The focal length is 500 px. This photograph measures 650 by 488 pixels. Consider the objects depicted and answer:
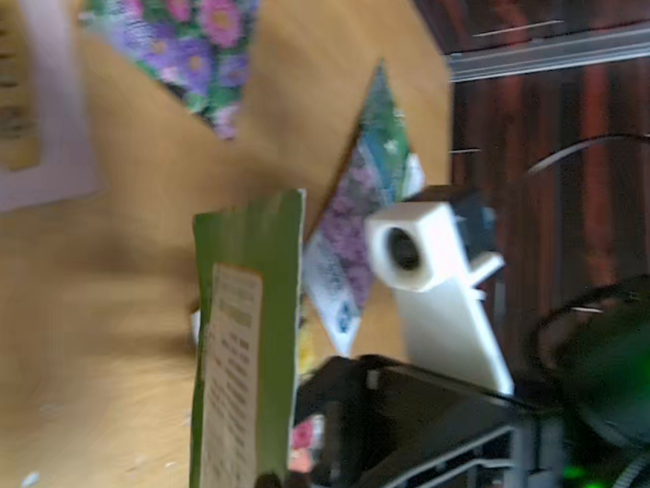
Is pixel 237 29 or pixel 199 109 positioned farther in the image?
pixel 237 29

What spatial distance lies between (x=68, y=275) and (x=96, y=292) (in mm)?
16

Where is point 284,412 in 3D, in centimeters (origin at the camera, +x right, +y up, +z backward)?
(-0.8, -3.0, -9.8)

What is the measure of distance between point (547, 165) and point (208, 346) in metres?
0.74

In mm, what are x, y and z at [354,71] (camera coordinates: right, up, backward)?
(26, 151, -467)

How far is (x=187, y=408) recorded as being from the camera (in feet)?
0.88

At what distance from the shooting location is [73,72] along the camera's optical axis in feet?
0.65

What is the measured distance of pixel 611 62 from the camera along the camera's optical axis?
76.1 centimetres

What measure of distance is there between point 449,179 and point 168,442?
678 millimetres

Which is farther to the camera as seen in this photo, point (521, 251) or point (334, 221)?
point (521, 251)

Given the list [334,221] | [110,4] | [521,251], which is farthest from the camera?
[521,251]

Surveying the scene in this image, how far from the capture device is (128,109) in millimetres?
225

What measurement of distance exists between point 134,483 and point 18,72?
179 millimetres

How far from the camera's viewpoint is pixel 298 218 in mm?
100

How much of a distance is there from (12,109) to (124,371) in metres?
0.12

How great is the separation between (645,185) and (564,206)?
0.10 meters

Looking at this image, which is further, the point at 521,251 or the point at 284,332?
the point at 521,251

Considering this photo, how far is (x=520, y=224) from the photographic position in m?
0.79

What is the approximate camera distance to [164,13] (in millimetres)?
241

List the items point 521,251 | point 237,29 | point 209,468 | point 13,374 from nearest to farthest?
point 209,468 → point 13,374 → point 237,29 → point 521,251

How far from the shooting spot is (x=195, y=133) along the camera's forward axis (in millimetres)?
268

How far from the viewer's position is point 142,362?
238 mm

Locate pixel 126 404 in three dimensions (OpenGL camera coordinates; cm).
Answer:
(-9.4, -7.0, -23.0)
